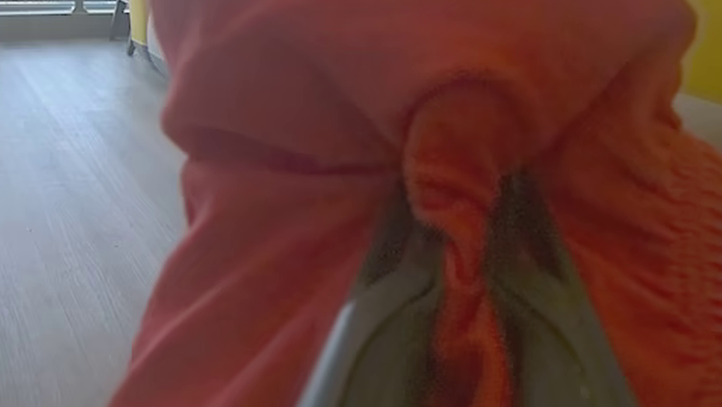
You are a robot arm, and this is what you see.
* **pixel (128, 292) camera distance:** 4.2 ft
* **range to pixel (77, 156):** 6.1 ft
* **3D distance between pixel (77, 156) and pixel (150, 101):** 1.7 ft
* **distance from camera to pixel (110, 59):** 9.3 ft
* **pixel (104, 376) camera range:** 3.6 ft
